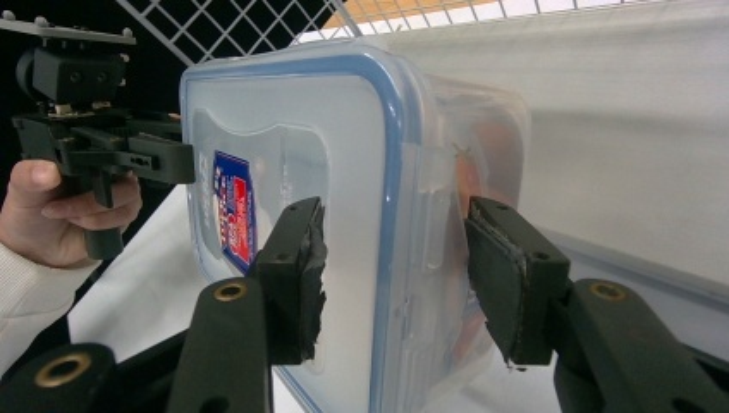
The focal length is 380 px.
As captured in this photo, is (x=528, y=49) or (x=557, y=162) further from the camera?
(x=528, y=49)

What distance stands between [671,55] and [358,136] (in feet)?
0.606

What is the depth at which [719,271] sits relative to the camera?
0.420ft

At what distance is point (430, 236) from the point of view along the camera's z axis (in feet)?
0.282

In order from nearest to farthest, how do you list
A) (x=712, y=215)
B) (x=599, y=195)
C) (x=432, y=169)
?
(x=432, y=169) < (x=712, y=215) < (x=599, y=195)

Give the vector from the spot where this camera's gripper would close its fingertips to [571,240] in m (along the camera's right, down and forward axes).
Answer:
(0.083, 0.008, 0.052)

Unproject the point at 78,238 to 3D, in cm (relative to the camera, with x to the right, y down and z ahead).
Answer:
(-22.5, 2.5, 29.2)

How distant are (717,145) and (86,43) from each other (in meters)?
0.354

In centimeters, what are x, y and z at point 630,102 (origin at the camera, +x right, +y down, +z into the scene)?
(12.9, -5.0, 17.9)

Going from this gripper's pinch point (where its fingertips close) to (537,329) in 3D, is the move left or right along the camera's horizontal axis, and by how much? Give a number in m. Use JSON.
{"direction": "right", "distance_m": 0.025}

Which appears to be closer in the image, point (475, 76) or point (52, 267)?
point (475, 76)

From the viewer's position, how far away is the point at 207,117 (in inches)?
8.16

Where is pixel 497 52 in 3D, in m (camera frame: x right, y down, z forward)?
(0.092, -0.106, 0.256)

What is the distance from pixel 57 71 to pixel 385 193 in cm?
26.3

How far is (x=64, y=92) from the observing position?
0.241 metres

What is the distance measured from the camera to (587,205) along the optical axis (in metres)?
0.165

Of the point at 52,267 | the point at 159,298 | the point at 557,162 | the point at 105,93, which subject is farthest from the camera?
the point at 159,298

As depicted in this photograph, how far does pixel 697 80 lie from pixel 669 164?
46mm

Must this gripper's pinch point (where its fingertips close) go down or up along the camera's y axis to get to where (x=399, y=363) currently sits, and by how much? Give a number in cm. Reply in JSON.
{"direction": "down", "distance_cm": 3.1}

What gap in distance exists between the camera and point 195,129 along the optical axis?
0.725 feet

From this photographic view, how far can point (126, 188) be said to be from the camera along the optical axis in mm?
264

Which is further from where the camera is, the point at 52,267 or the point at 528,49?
the point at 52,267

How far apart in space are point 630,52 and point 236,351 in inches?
9.24

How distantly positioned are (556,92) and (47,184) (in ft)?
0.994

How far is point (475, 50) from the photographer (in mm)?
271

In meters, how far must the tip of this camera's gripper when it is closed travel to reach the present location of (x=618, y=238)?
0.103

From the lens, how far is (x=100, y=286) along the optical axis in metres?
0.462
